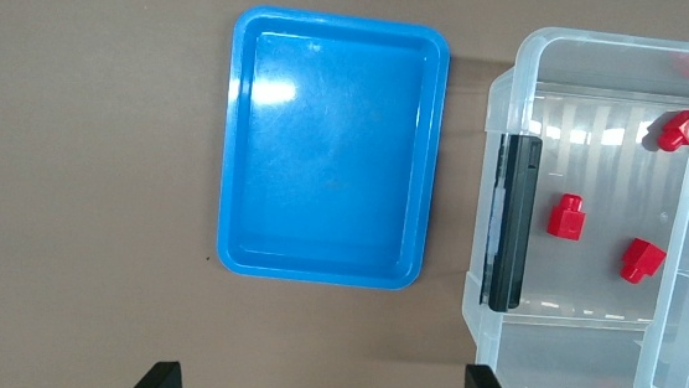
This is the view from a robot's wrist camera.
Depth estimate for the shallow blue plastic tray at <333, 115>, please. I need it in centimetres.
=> Around 61.7 centimetres
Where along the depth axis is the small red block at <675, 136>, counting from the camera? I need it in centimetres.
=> Around 60.9 centimetres
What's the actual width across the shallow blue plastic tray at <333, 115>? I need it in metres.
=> Around 0.264 metres
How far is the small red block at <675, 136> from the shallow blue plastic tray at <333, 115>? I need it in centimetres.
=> Around 43.8 centimetres
